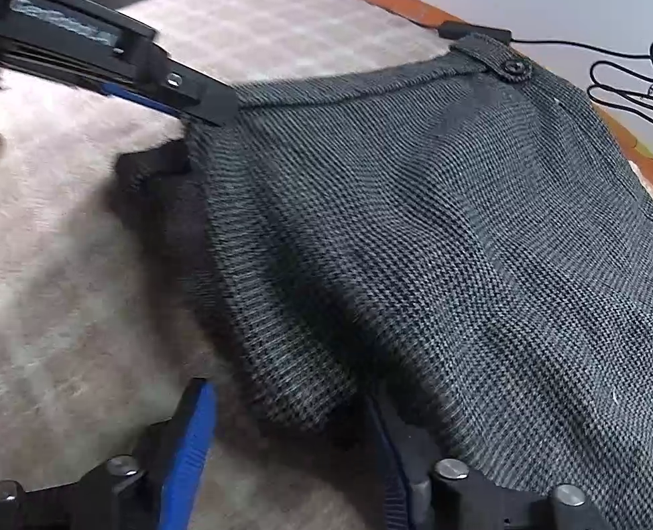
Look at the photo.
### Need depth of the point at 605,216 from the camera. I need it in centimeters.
17.5 centimeters

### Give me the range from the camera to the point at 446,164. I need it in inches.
6.5 inches

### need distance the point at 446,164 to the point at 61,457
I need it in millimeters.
189 millimeters

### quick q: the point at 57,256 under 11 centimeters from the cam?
no

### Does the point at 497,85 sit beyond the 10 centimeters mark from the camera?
yes

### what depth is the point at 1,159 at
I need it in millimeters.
174 millimeters

